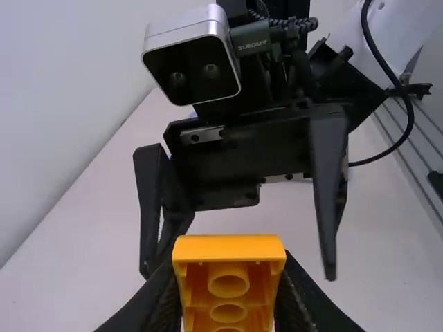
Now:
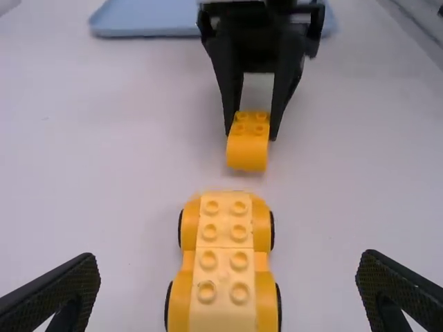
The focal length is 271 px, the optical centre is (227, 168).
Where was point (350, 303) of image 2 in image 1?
out of view
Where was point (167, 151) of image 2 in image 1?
hidden
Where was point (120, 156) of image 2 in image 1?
hidden
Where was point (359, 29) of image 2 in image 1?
[368, 174]
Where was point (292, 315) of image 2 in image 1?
out of view
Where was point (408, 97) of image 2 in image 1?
[402, 249]
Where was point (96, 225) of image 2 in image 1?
out of view
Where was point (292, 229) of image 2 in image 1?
out of view
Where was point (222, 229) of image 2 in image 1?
out of view
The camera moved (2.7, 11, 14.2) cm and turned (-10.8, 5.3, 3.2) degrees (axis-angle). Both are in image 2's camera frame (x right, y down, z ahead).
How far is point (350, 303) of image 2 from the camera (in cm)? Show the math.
Same point in image 1: out of view, so can't triangulate
Depth ≈ 16.4 cm
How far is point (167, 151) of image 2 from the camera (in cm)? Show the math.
Same point in image 1: hidden, so can't triangulate
Depth ≈ 24.9 cm
